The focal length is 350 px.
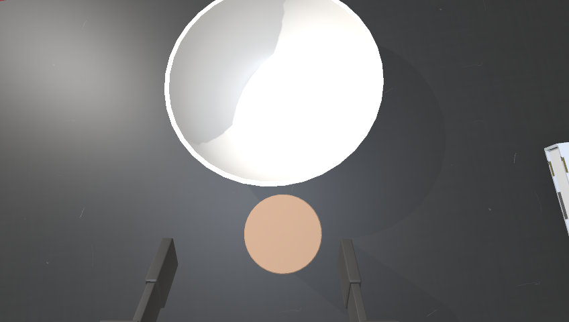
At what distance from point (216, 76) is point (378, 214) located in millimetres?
158

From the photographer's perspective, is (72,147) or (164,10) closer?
(72,147)

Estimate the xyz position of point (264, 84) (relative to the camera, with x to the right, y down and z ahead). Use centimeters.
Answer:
(-1.6, -5.9, 27.5)

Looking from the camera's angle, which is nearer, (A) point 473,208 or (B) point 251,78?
(A) point 473,208

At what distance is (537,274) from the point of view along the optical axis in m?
0.237

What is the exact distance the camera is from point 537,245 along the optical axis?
0.789ft

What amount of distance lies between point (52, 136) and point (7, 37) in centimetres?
10.5

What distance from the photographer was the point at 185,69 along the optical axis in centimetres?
25.2

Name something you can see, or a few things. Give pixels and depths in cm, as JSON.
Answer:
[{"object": "cylinder", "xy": [282, 234], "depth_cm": 17.8}, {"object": "bowl", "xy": [274, 88], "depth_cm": 27.4}]

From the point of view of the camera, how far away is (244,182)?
0.219 meters

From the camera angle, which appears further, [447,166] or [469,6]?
[469,6]

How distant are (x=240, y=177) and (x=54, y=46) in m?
0.214

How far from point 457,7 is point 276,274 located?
9.85 inches

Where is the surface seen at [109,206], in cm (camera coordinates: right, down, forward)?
(-13.1, 3.5, 26.6)

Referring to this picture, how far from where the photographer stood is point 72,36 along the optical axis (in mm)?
300

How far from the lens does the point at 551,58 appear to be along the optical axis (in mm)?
268

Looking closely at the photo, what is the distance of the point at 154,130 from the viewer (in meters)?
0.277

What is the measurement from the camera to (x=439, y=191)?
252 millimetres
